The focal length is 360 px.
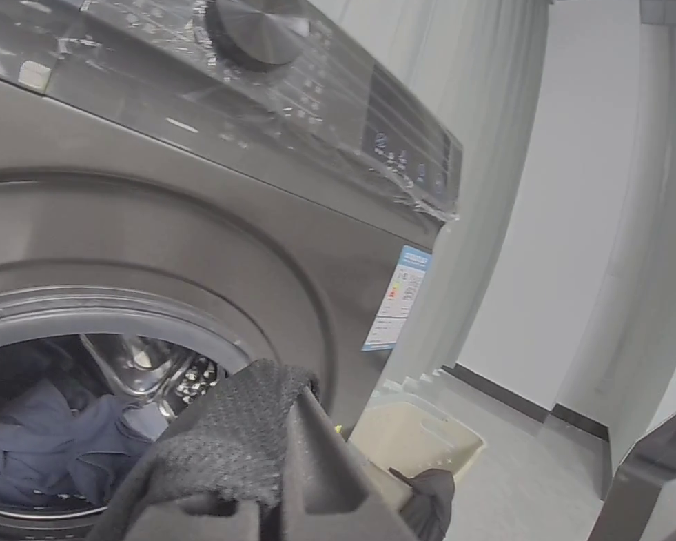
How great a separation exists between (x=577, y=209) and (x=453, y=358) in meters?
1.24

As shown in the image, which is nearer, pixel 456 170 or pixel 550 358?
pixel 456 170

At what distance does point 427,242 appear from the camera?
0.38 metres

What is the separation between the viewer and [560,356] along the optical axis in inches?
83.10

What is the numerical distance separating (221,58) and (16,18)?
9.8 centimetres

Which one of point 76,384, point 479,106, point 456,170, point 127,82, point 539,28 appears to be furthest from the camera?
point 539,28

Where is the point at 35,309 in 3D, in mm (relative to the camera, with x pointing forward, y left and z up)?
(142, 148, -27)

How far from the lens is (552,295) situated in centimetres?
217.9

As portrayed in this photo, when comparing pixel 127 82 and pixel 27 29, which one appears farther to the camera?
pixel 127 82

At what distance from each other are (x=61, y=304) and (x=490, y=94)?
197.7cm

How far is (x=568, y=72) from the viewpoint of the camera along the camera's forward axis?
217.7cm

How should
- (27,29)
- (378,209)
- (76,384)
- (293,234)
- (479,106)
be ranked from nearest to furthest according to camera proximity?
(27,29)
(293,234)
(378,209)
(76,384)
(479,106)

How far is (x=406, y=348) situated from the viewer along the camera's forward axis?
1.84 metres

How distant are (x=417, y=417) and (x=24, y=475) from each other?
882 millimetres

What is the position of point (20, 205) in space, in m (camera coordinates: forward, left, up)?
(0.123, 0.145, 0.024)

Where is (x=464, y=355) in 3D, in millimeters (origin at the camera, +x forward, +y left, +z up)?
(2463, -858, -585)

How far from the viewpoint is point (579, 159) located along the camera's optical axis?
2138mm

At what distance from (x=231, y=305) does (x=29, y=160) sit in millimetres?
155

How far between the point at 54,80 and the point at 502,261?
8.454 feet

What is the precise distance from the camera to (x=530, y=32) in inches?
76.88

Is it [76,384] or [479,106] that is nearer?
[76,384]

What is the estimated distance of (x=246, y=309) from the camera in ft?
0.81

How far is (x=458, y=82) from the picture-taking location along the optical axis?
4.510 ft
